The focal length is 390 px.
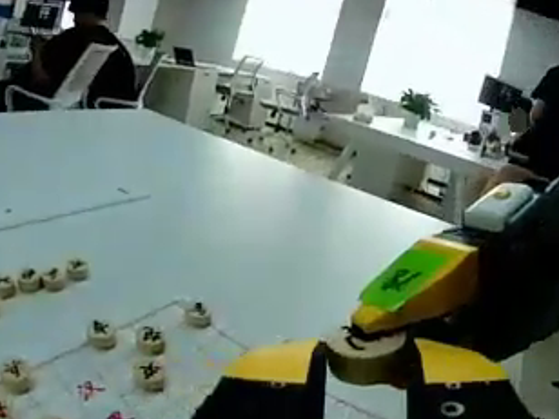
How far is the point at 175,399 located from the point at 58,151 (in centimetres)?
59.3

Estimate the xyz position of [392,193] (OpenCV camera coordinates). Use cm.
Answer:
(99.4, -13.6, 325.5)

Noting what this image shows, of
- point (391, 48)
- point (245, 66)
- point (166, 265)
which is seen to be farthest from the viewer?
point (245, 66)

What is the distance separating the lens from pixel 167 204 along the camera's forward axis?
0.581m

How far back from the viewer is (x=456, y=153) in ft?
6.707

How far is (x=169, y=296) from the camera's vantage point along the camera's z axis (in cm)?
37.7

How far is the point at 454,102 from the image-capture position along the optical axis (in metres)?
3.978

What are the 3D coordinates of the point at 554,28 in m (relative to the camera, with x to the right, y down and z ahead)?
(3.096, -2.067, 3.180)

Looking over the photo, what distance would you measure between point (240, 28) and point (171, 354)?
5.591 metres

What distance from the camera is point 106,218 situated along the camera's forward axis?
1.602 ft

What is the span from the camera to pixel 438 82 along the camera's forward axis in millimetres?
4020

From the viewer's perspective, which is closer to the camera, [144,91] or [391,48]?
[144,91]

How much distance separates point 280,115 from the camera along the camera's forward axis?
451.2 cm

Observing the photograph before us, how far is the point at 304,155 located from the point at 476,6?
273.8 centimetres

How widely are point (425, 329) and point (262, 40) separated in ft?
17.920

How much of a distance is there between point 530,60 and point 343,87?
2.351m

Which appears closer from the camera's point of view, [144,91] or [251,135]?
[144,91]

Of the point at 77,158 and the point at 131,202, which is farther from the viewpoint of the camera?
the point at 77,158

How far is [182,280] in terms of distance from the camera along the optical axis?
408 millimetres

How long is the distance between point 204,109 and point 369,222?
3.835 m

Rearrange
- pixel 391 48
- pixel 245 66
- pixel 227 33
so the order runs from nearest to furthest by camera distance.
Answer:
pixel 391 48
pixel 245 66
pixel 227 33

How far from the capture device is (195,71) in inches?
147.46

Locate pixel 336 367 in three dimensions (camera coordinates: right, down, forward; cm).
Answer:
(1.6, 5.1, 11.4)
